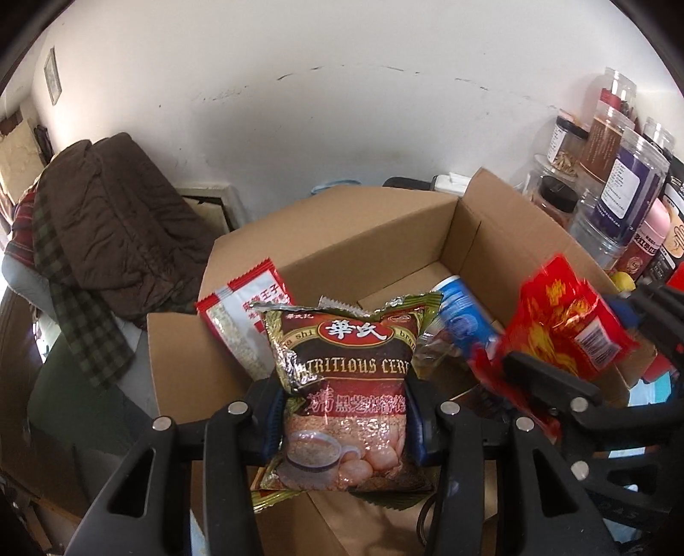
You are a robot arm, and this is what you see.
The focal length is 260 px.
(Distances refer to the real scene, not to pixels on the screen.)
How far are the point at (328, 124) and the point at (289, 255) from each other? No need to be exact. That's roughly 366 millimeters.
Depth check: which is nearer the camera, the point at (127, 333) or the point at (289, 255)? the point at (289, 255)
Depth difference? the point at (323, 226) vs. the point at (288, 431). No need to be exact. 146 millimeters behind.
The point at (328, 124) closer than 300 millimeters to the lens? No
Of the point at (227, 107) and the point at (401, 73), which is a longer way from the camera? the point at (227, 107)
